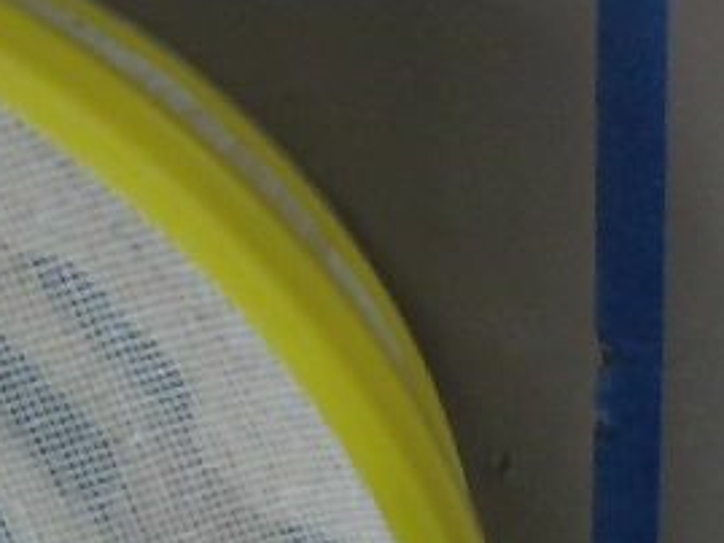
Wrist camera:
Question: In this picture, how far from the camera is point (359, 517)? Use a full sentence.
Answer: The distance from the camera to point (359, 517) is 15.3 centimetres.

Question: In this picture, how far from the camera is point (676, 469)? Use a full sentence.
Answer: The distance from the camera to point (676, 469) is 18.2 centimetres.

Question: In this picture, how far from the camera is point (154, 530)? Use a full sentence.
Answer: The distance from the camera to point (154, 530) is 16.4 centimetres.

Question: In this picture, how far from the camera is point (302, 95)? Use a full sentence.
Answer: The distance from the camera to point (302, 95) is 17.7 centimetres.

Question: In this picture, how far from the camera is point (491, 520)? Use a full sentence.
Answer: The distance from the camera to point (491, 520) is 18.5 centimetres.

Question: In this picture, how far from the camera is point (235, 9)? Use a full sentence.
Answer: The distance from the camera to point (235, 9) is 17.6 centimetres.

